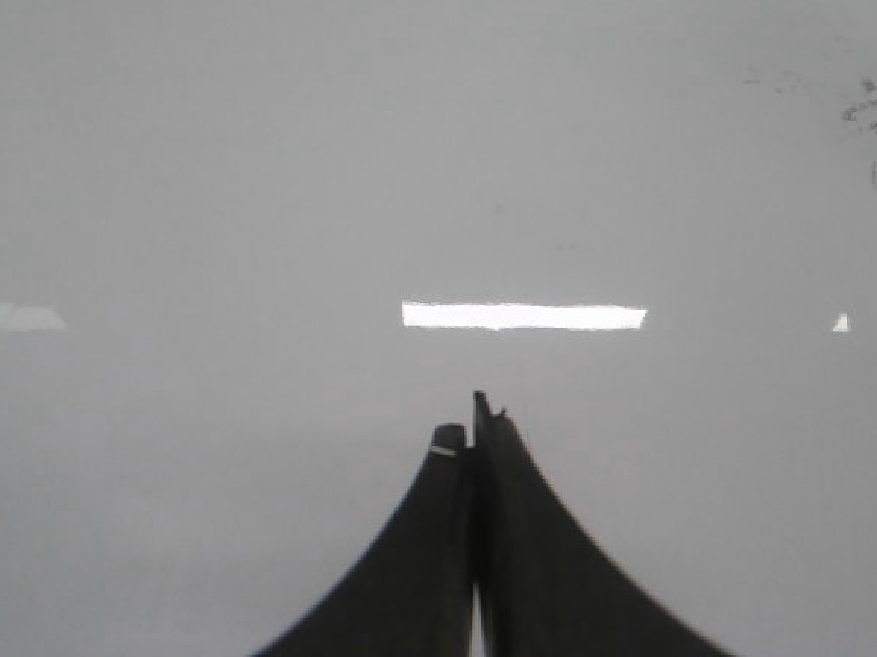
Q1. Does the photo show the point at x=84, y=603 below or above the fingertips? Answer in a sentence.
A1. In the photo, the point at x=84, y=603 is below the fingertips.

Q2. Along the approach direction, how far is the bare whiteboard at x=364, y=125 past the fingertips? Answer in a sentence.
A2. Counting only the direction the gripper points, the bare whiteboard at x=364, y=125 is ahead of the jaw tips by 28.2 centimeters.

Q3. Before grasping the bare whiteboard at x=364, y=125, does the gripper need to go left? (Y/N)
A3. Y

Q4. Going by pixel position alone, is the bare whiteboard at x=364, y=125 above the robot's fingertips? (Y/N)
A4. Y.

